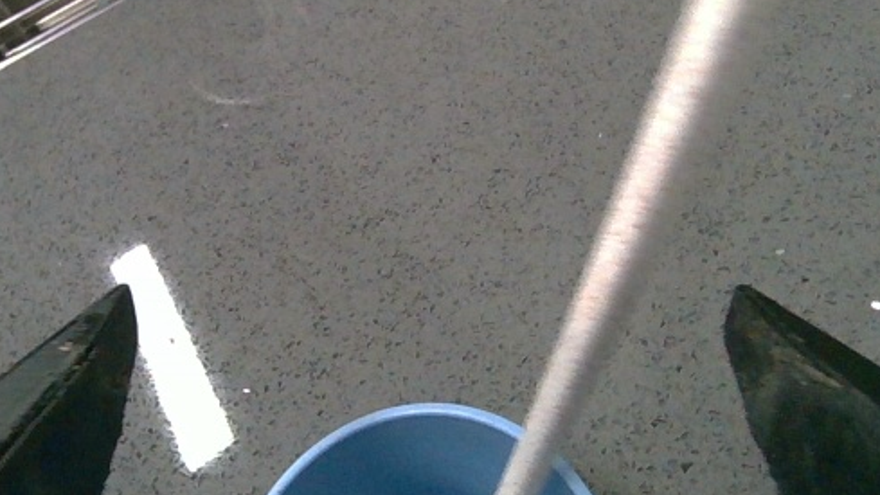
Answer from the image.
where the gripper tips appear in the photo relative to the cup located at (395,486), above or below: Above.
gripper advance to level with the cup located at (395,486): 4 centimetres.
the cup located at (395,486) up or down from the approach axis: Down.
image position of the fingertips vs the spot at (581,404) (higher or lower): Higher.
